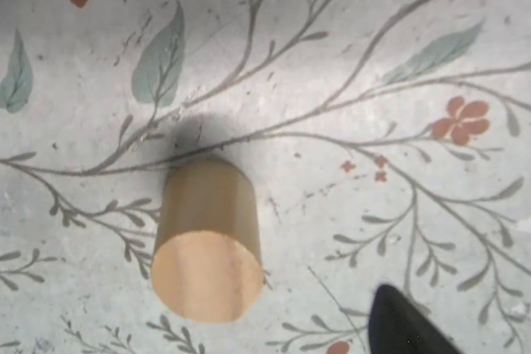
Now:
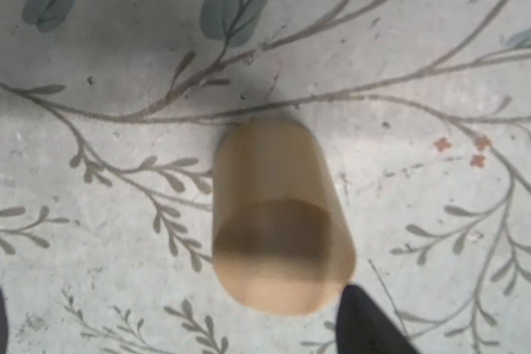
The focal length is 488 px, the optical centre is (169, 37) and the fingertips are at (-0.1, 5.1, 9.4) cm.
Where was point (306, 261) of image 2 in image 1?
[225, 276]
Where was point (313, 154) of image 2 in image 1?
[236, 186]
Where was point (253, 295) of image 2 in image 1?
[188, 309]
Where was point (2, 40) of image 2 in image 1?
out of view
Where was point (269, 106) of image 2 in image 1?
[200, 150]
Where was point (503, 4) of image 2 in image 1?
[372, 50]
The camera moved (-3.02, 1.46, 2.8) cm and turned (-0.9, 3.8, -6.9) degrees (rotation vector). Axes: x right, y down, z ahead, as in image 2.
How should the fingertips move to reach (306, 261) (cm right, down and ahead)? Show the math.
In image 1: (225, 276)
Lens distortion: small
Corrected for the turn = (225, 276) rotated by (0.9, -3.8, 6.9) degrees = (164, 269)
Shift in x = 164 - 306 = -142 px
Pixels from centre = 164 - 169 = -5 px
Depth = (focal length × move right - pixels from centre × move ahead) / shift = (488 × (-3.02) - (-5) × 2.8) / (-142) = (-1473.76 - (-14)) / (-142) = -1459.76 / (-142) = 10.3 cm
Right of the camera ≈ 2.9 cm
Down from the camera ≈ 4.4 cm
Offset = (right, down, depth) - fingertips = (2.9, 4.4, 10.3) - (-0.1, 5.1, 9.4) = (3.0, -0.7, 0.9) cm
Between the fingers? maybe
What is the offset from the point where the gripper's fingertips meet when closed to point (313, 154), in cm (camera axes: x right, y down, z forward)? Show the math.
In image 1: (236, 186)
Lens distortion: small
Corrected for the turn = (236, 186) rotated by (0.9, -3.8, 6.9) degrees = (185, 182)
Shift in x = 185 - 313 = -128 px
Pixels from centre = 185 - 169 = 16 px
Depth = (focal length × move right - pixels from centre × move ahead) / shift = (488 × (-3.02) - 16 × 2.8) / (-128) = (-1473.76 - 44.8) / (-128) = -1518.56 / (-128) = 11.9 cm
Right of the camera ≈ 3.5 cm
Down from the camera ≈ 2.6 cm
Offset = (right, down, depth) - fingertips = (3.5, 2.6, 11.9) - (-0.1, 5.1, 9.4) = (3.6, -2.5, 2.5) cm
Between the fingers? no
